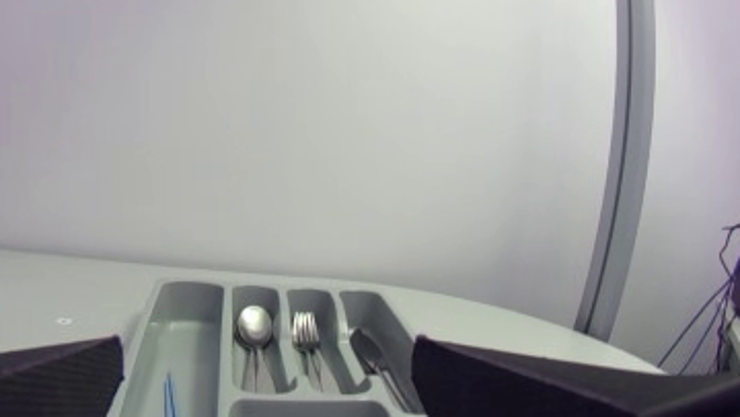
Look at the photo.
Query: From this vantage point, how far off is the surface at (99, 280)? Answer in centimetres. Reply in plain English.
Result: The depth of the surface at (99, 280) is 62 cm.
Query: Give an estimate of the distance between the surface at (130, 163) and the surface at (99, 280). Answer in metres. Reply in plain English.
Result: Measured point to point, the surface at (130, 163) and the surface at (99, 280) are 0.21 m apart.
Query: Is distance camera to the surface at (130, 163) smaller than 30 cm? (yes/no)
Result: no
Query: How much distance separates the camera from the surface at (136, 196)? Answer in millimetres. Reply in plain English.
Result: The z-distance from the camera to the surface at (136, 196) is 723 mm.
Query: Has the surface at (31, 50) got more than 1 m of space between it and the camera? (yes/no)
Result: no
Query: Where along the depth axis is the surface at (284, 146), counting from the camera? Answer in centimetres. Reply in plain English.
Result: The surface at (284, 146) appears at a camera distance of 77 cm.
